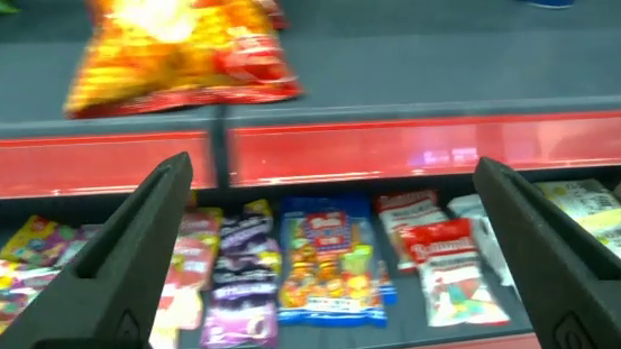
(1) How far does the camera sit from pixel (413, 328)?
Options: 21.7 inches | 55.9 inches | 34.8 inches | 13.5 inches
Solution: 21.7 inches
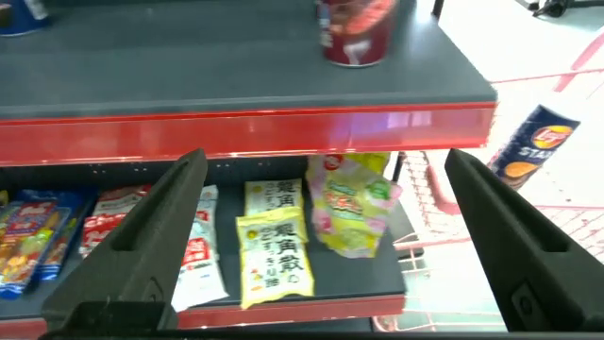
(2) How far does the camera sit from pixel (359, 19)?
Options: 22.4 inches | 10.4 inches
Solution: 10.4 inches
